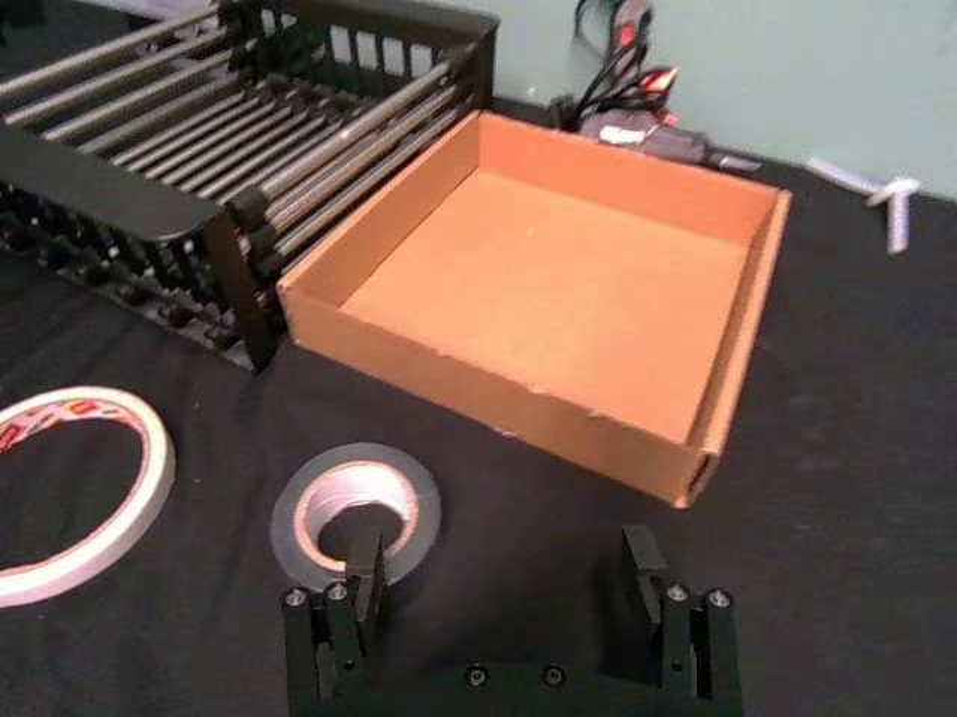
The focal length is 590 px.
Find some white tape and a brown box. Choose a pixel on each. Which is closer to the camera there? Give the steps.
White tape: at (130, 407), depth ≈ 25.5 cm
Brown box: at (559, 287), depth ≈ 32.8 cm
Depths: 25.5 < 32.8
Closer: white tape
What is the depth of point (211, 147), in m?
0.410
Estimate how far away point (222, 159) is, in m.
0.400
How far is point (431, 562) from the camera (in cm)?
22.2
